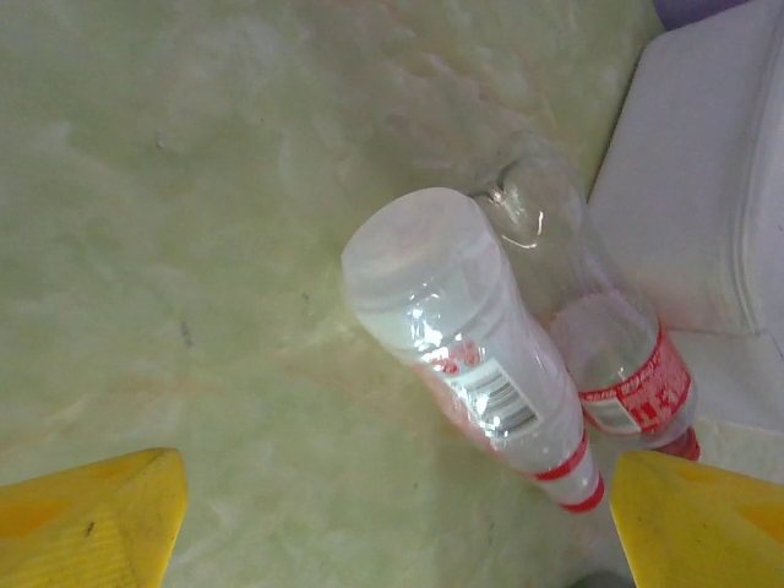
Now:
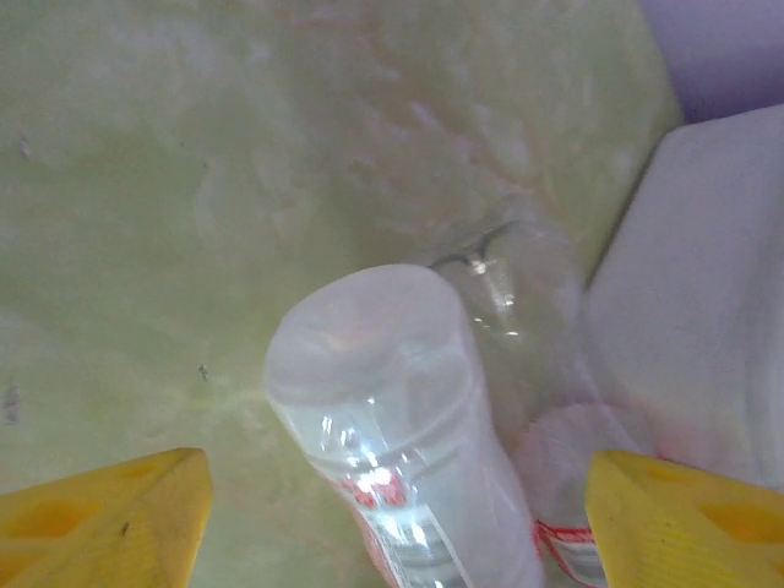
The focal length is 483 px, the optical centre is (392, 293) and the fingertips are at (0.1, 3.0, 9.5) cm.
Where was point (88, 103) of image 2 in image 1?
[194, 98]
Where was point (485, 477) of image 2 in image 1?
[529, 337]
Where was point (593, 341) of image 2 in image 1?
[599, 239]
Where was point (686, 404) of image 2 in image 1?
[681, 278]
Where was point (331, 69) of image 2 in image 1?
[361, 37]
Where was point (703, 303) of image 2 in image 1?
[690, 193]
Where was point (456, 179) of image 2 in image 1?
[470, 116]
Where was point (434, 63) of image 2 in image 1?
[440, 15]
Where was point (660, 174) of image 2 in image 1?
[644, 83]
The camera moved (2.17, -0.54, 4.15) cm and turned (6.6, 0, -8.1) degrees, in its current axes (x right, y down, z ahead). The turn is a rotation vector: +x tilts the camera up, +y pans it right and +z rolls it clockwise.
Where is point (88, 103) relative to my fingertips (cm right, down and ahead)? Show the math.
Same point in image 1: (194, 98)
Lens distortion: small
With the camera's turn undone = (194, 98) rotated by (-6.6, 0, 8.1) degrees = (227, 135)
Shift in x = 227 − 88 = 139 px
Pixels from centre = 227 − 392 = -165 px
Depth = (focal length × move right − pixels from centre × move ahead) / shift = (483 × 2.17 − (-165) × 4.15) / 139 = (1048.11 − (-684.75)) / 139 = 1732.86 / 139 = 12.5 cm
Right of the camera ≈ -8.0 cm
Down from the camera ≈ -5.0 cm
From the fingertips = (right, down, depth) − fingertips = (-8.0, -5.0, 12.5) − (0.1, 3.0, 9.5) = (-8.1, -8.0, 3.0) cm
Between the fingers? no
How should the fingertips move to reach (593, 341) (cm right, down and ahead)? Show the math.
Same point in image 1: (599, 239)
Lens distortion: small
With the camera's turn undone = (599, 239) rotated by (-6.6, 0, 8.1) degrees = (600, 324)
Shift in y = 324 − 341 = -17 px
Pixels from centre = 324 − 293 = 31 px
Depth = (focal length × move down − pixels from centre × move ahead) / shift = (483 × (-0.54) − 31 × 4.15) / (-17) = (-260.82 − 128.65) / (-17) = -389.47 / (-17) = 22.9 cm
Right of the camera = (x − centre x) × depth / focal length = (593 − 392) × 22.9 / 483 = 9.5 cm
Down from the camera = (y − centre y) × depth / focal length = (341 − 293) × 22.9 / 483 = 2.3 cm
From the fingertips = (right, down, depth) − fingertips = (9.5, 2.3, 22.9) − (0.1, 3.0, 9.5) = (9.4, -0.7, 13.4) cm
Between the fingers? no
